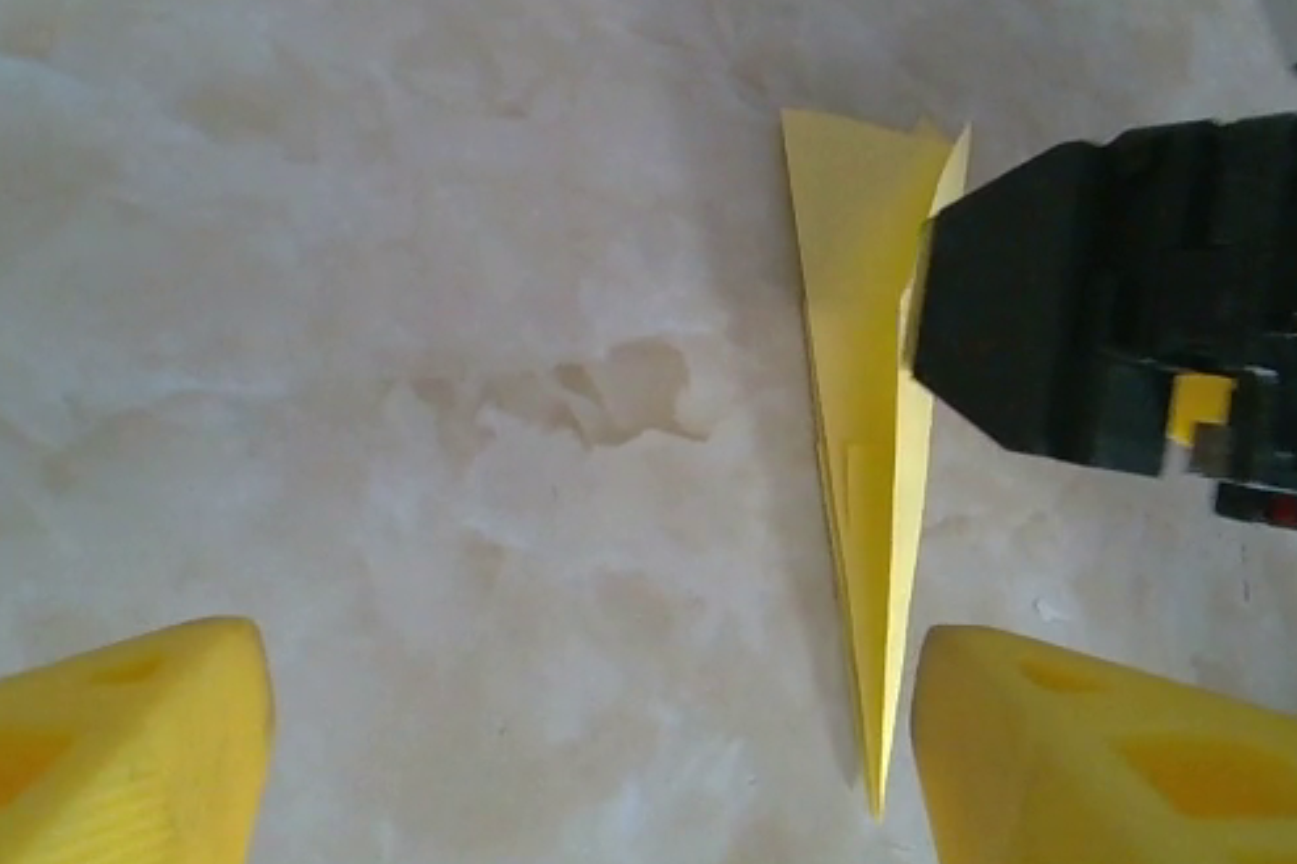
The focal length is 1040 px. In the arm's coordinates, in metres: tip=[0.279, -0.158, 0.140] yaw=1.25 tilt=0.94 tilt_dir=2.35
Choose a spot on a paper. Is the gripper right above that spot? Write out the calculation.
Paper: pixel (867, 185)
Where the gripper would land: (232, 668)
Gap right in the image ≈ 0.174 m
Gap up in the image ≈ 0.144 m
Image right, in the arm's axes = (cos(yaw), sin(yaw)) = (cos(1.25), sin(1.25)) = (0.315, 0.949)
Image up, in the arm's axes = (-sin(yaw), cos(yaw)) = (-0.949, 0.315)
Move = gap right × image right + gap up × image up = 0.174 × (0.315, 0.949) + 0.144 × (-0.949, 0.315) = (-0.082, 0.210) m
Goal = tip + move = (0.279, -0.158) + (-0.082, 0.210) = (0.197, 0.052) m
Distance to move = √((-0.082)² + 0.210²) = 0.225 m
Lined up (within 0.02 m)? 0.225 ≥ 0.02, so no
